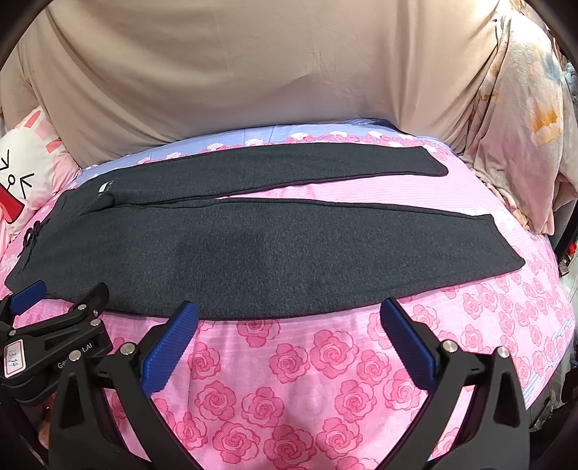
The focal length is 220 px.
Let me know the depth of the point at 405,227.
roughly 24.9 centimeters
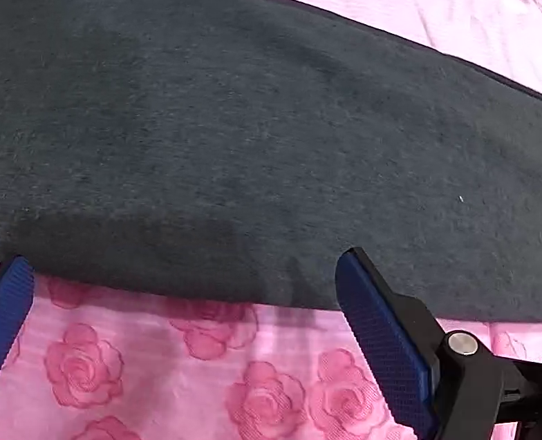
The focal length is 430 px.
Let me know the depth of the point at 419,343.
roughly 8.4 centimeters
